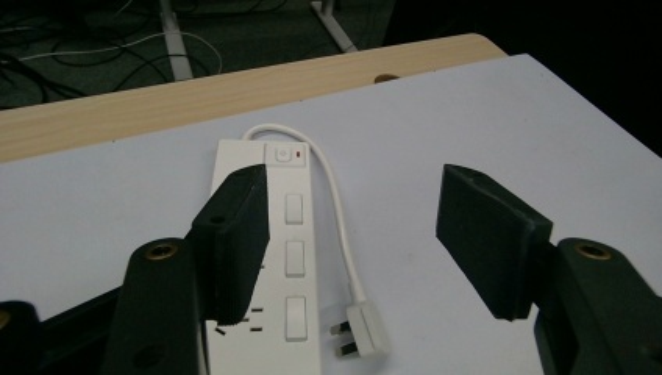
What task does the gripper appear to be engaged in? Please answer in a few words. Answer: Reaching toward an electrical item
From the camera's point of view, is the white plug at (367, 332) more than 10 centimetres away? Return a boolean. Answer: true
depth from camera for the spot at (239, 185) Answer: roughly 9.2 centimetres
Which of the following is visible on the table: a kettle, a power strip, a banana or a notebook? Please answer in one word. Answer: Strip
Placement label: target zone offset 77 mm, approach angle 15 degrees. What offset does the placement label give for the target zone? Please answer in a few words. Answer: 77 mm
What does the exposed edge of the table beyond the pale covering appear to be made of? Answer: It appears to be made of light-coloured wood.
